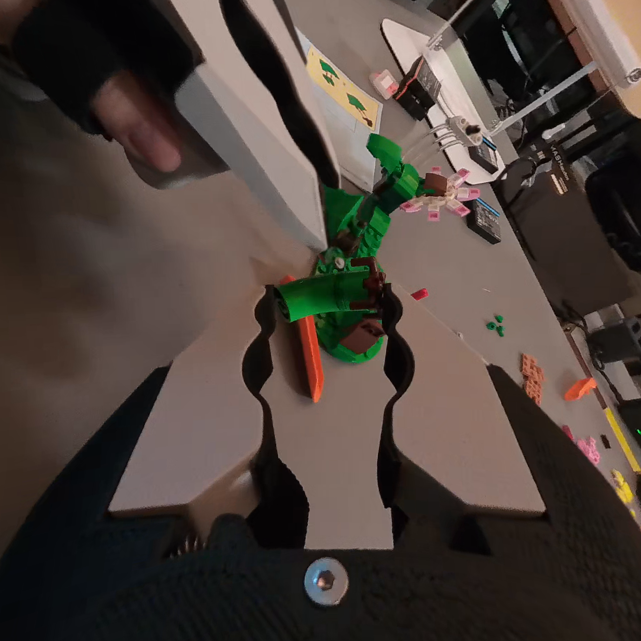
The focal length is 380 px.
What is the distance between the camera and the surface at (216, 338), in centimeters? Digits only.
10.4

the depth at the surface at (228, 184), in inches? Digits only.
8.9

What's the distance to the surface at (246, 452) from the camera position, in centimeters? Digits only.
7.3

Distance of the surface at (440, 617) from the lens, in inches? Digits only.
1.8

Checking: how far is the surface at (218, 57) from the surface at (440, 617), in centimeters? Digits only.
12.8

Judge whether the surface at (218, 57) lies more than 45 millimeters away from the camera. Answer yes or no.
Yes.

